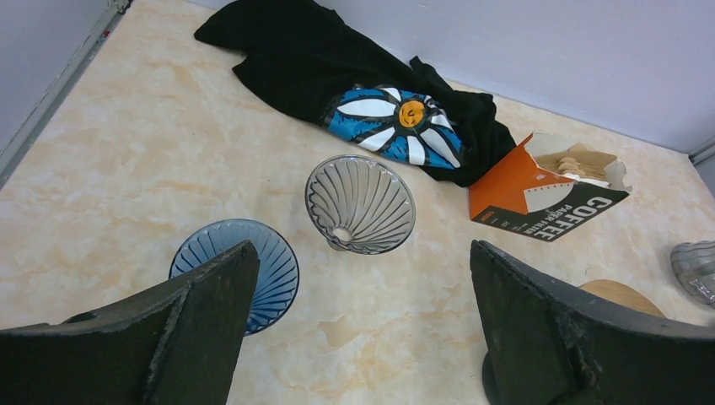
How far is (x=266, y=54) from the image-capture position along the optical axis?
498 mm

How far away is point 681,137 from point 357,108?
0.78 m

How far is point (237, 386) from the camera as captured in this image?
308mm

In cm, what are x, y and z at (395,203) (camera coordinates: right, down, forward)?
(3.3, 0.1, 37.6)

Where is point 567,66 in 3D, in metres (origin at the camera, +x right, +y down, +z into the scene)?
(0.373, -0.250, 0.661)

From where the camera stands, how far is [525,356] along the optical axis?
98 mm

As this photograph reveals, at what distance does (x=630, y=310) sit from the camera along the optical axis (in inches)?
3.16

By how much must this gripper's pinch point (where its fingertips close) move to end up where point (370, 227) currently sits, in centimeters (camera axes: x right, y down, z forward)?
(0.8, 0.7, 24.5)

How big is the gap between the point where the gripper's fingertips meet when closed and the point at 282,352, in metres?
0.23

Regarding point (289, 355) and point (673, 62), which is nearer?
point (289, 355)

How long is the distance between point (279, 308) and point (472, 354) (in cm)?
22.8

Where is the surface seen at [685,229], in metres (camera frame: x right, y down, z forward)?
(0.581, 0.047, 0.648)

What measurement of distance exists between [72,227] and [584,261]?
621 mm

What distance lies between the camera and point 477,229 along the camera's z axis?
0.49m

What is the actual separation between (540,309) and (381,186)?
29.8 centimetres

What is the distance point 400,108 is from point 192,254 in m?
0.34

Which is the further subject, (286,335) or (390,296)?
(390,296)

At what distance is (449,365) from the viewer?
0.38 metres

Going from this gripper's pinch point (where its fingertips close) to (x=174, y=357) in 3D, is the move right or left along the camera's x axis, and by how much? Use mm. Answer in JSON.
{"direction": "left", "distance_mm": 44}

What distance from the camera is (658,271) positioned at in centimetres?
56.4

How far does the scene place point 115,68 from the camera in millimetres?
442

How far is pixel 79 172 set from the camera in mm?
361

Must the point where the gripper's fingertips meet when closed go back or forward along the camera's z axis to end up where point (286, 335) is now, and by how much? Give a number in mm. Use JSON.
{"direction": "forward", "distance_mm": 192}

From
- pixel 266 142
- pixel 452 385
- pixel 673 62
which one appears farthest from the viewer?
pixel 673 62

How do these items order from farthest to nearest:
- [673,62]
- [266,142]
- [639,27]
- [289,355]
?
[673,62], [639,27], [266,142], [289,355]

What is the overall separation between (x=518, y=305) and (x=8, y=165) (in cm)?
50.5

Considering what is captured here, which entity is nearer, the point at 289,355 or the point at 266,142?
the point at 289,355
